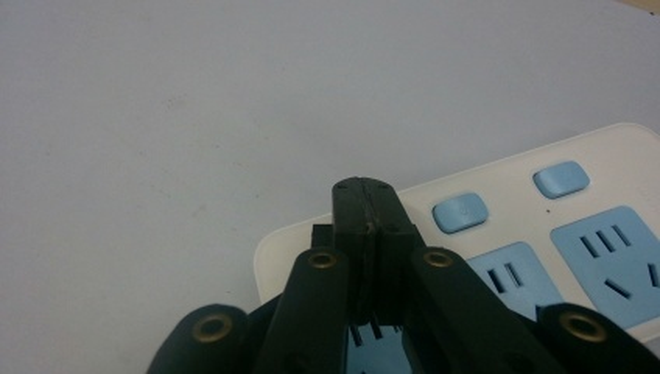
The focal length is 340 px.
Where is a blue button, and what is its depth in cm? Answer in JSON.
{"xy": [461, 212], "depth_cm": 11.8}
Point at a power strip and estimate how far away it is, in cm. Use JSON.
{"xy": [547, 215], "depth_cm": 11.9}
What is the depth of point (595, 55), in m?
0.197
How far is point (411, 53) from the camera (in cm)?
20.0
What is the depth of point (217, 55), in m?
0.201
